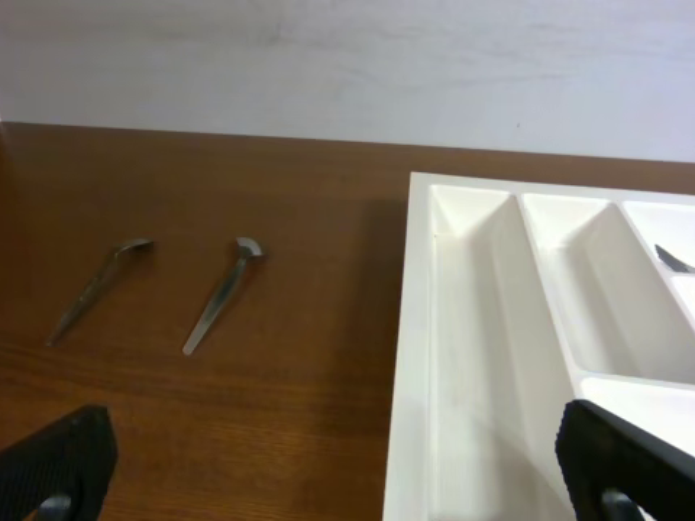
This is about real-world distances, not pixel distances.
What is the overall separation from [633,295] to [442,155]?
0.302 metres

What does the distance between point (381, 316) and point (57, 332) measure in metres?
0.232

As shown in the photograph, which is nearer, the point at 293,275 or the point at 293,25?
the point at 293,275

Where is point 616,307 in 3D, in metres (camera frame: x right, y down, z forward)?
(0.202, 0.035, 0.353)

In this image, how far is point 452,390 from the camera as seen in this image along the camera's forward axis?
30.1 cm

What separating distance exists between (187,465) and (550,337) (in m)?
0.217

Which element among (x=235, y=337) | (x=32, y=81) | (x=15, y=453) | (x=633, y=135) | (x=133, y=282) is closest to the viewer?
(x=15, y=453)

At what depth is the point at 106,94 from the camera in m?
0.608

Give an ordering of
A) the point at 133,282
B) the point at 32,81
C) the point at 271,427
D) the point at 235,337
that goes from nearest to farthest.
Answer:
the point at 271,427 → the point at 235,337 → the point at 133,282 → the point at 32,81

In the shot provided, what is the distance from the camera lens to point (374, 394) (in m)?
0.294

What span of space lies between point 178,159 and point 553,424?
48.3 cm

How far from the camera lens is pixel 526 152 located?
1.945ft

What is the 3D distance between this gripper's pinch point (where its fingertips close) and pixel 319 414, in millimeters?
195

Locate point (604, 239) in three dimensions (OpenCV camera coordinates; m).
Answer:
(0.215, -0.018, 0.395)

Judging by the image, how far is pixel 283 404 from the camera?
28.6cm

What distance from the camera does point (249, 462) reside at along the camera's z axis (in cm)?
25.4

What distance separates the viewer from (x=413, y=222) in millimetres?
358

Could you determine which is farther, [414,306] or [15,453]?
[414,306]

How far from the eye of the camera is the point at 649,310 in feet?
1.034

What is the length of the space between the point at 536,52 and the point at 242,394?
1.590 ft

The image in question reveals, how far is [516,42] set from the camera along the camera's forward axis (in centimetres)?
52.5

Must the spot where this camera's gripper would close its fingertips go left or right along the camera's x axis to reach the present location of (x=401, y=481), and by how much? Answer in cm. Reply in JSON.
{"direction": "right", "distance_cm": 2.5}

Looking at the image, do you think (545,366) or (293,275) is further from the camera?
(293,275)

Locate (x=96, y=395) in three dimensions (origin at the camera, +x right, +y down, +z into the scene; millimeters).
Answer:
(-155, 84, 287)

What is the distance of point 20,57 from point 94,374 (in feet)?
1.688

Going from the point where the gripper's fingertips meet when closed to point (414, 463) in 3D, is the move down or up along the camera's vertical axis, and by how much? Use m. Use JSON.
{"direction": "down", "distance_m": 0.053}

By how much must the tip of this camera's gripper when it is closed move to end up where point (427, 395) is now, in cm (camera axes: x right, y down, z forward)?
(4.2, 3.2, 13.6)
